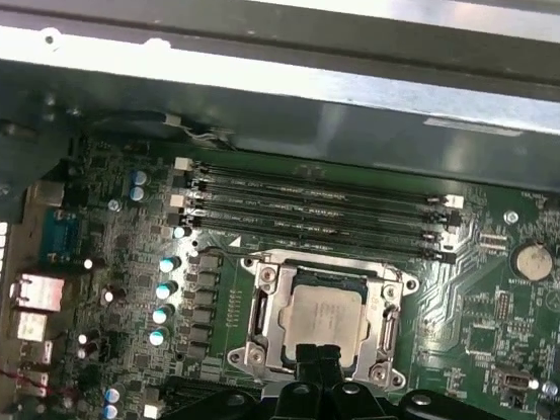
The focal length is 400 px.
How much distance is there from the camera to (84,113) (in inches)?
7.20

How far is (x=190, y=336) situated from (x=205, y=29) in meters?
0.183

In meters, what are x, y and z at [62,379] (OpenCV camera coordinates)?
(-0.126, 0.098, 0.234)

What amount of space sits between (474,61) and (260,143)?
142 millimetres

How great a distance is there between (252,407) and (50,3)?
0.107 meters

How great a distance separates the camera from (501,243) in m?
0.227

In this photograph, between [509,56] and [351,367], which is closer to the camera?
[509,56]

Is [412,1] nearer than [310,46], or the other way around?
[310,46]

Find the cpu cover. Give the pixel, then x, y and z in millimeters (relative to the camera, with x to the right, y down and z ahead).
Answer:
[390, 304], at (62, 53, 224)

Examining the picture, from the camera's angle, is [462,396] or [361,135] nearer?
[361,135]

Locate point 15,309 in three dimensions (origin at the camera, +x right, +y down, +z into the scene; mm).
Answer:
(-136, 51, 208)

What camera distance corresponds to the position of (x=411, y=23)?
0.265 feet

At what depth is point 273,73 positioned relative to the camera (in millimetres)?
83

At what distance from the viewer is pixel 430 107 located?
3.23 inches

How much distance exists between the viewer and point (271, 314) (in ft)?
0.736

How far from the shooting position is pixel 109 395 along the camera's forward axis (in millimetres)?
226

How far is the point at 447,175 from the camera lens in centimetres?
21.7

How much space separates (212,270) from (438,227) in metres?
0.130
